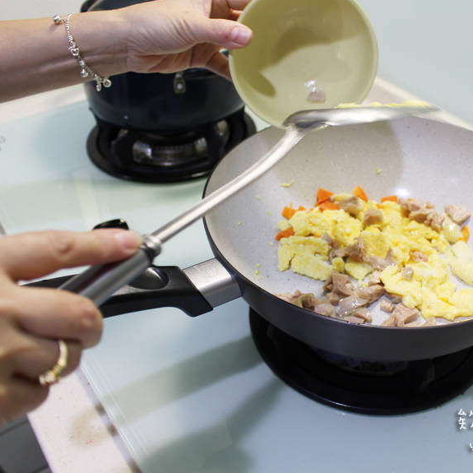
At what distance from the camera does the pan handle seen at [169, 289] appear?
Maybe 48 cm.
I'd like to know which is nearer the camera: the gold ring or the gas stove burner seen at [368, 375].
The gold ring.
